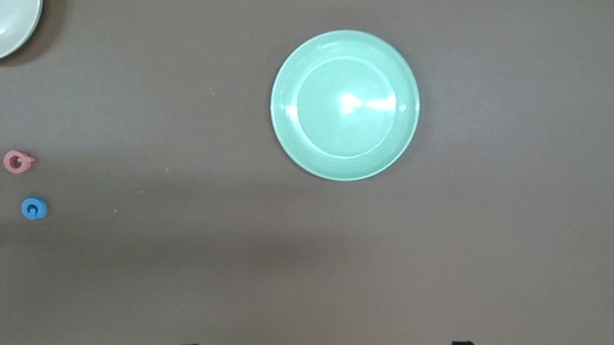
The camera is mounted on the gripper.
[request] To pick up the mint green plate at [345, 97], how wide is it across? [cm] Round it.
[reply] 20
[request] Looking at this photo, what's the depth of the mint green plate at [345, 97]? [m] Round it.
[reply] 0.58
